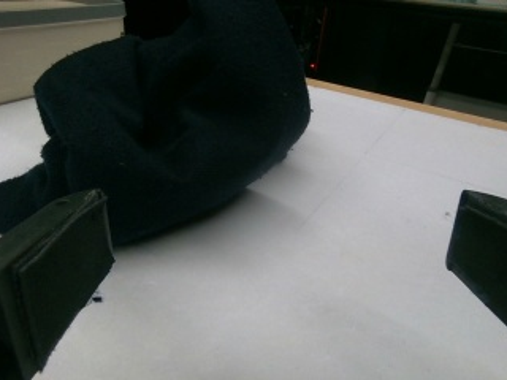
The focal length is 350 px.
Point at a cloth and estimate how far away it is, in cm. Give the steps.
Position in the image: (176, 119)
Edge pixels: (77, 53), (205, 212)
Span in pixels = √((205 − 77)² + (212 − 53)²) = 204 px
Real span ≈ 11.7 cm
Distance = focal length × real span / span in pixels = 350 × 11.7 / 204 = 20.1 cm
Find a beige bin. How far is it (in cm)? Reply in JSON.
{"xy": [2, 64], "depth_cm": 34.7}
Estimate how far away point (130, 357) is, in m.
0.142
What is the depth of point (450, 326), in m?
0.163
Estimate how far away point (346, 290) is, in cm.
17.8
